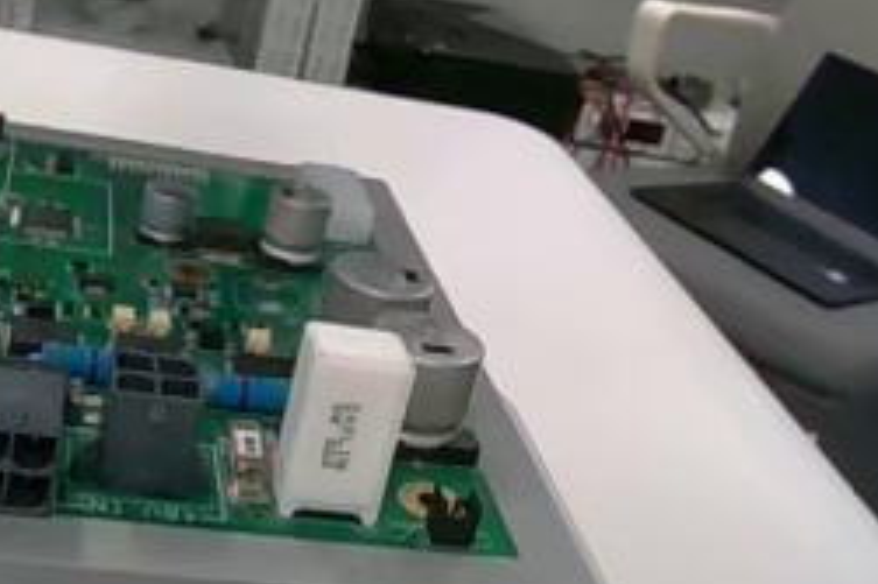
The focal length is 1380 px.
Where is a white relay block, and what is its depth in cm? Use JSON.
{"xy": [348, 407], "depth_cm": 17.7}
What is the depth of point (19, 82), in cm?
79.3
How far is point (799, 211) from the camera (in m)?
1.74
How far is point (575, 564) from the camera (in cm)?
18.7
